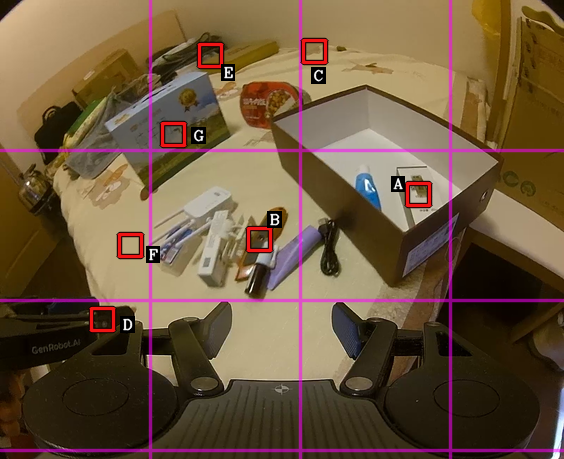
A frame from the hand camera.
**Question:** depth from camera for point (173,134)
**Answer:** The image puts point (173,134) at a depth of 57.7 centimeters.

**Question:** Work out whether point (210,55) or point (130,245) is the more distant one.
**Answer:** Of point (210,55) and point (130,245), the camera is farther from point (210,55).

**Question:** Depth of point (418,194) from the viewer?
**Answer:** Looking through the camera, point (418,194) is about 37.7 centimeters away.

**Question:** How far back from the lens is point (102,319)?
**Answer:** Judging by eye, point (102,319) is 15.4 centimeters from the camera.

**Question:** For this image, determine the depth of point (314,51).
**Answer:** The depth of point (314,51) is 105.7 centimeters.

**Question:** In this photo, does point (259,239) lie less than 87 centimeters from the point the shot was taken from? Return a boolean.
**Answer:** true

